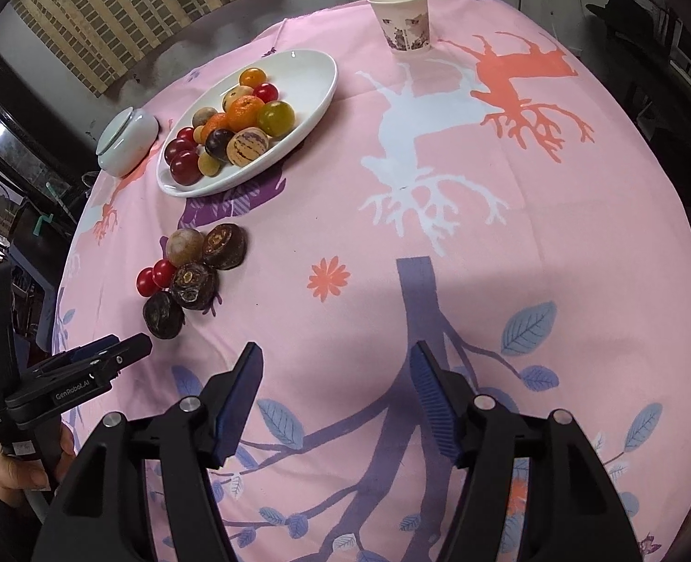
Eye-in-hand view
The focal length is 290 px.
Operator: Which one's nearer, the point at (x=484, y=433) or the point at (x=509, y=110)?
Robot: The point at (x=484, y=433)
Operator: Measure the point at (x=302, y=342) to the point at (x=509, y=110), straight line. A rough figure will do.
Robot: 27 centimeters
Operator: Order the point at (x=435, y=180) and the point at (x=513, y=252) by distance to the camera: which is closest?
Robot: The point at (x=513, y=252)
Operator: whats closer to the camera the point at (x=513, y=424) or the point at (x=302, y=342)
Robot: The point at (x=513, y=424)
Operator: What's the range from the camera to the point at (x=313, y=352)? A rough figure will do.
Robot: 19 centimeters
